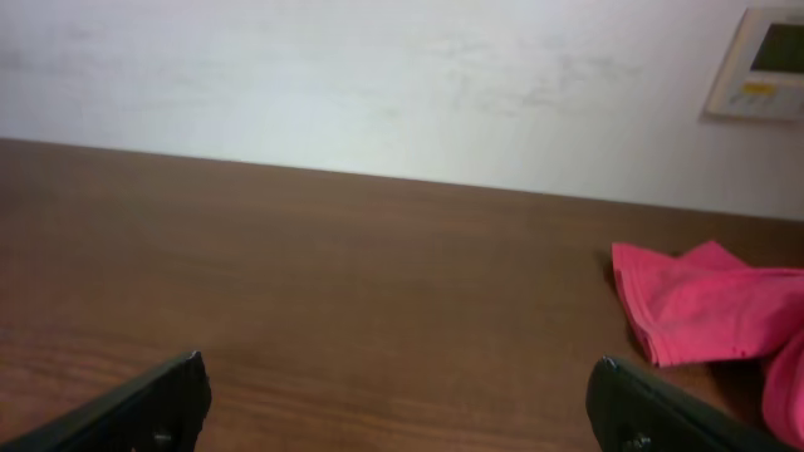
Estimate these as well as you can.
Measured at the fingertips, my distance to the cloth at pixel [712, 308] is 35.2 cm.
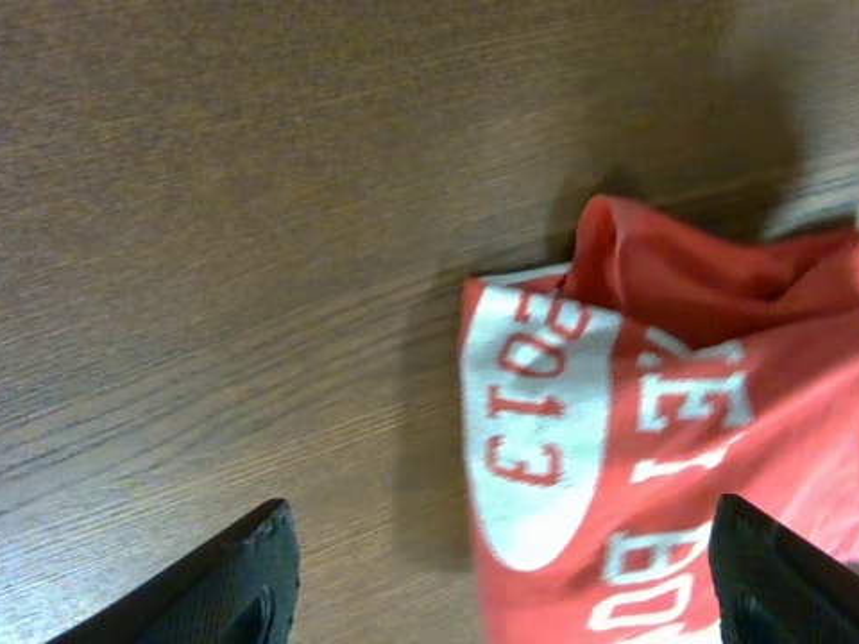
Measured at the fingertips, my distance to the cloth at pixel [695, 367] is 14.5 cm.
